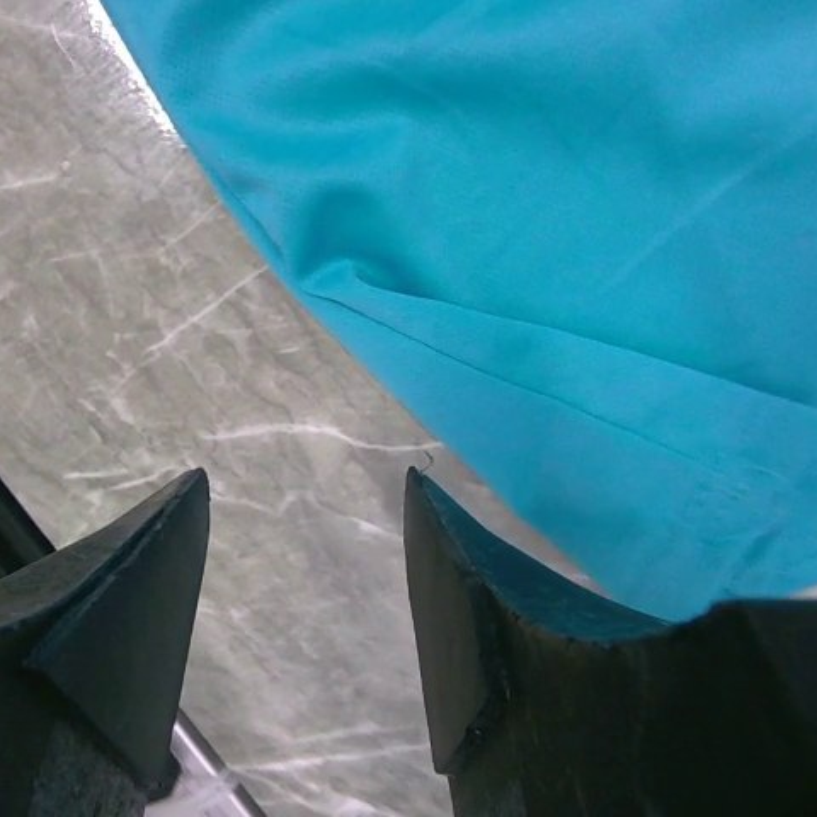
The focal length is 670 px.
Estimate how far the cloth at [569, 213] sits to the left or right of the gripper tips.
In the left-right direction, the cloth is displaced from the claw by 7.2 cm right.

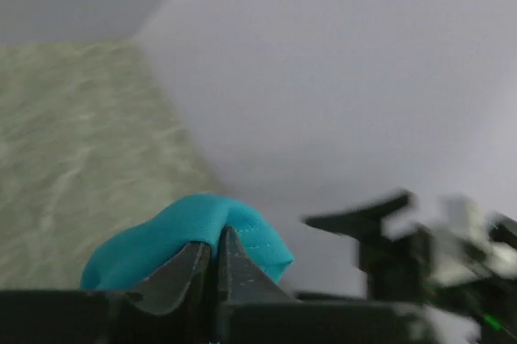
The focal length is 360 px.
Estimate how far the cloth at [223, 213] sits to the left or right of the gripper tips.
In the left-right direction, the cloth is displaced from the claw by 0.2 cm right.

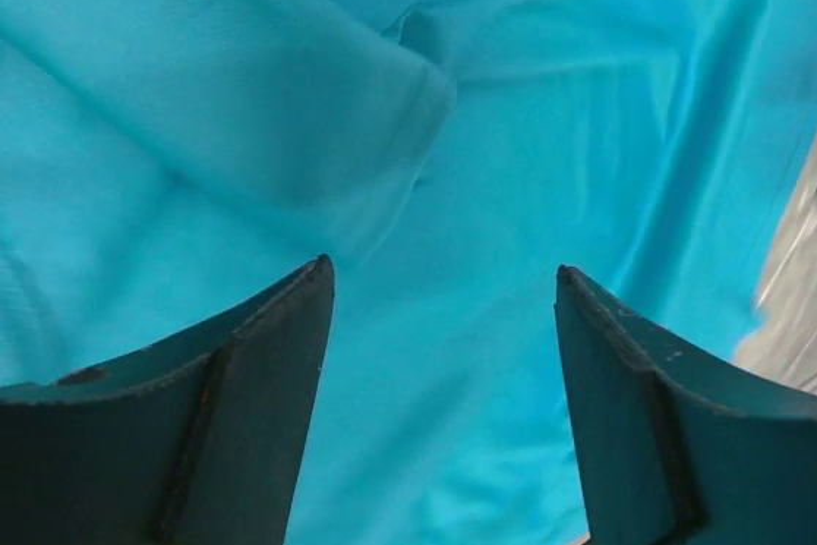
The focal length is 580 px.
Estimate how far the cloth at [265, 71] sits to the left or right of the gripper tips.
In the left-right direction, the cloth is displaced from the claw by 6.0 cm left.

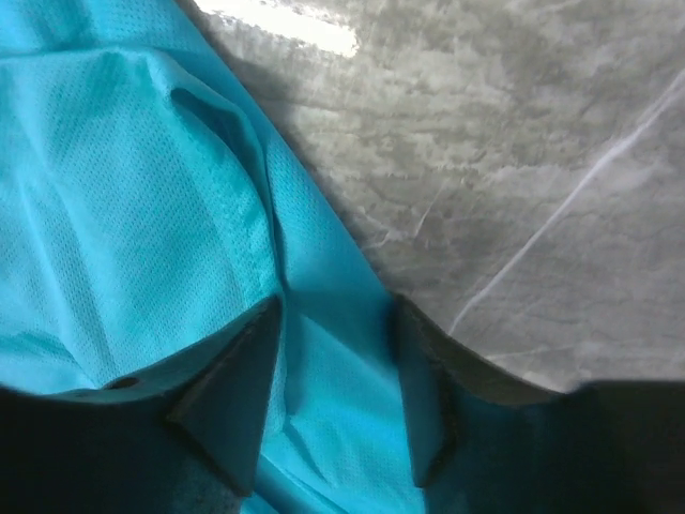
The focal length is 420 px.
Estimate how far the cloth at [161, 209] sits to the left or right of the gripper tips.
In the left-right direction, the cloth is displaced from the claw by 5.8 cm left.

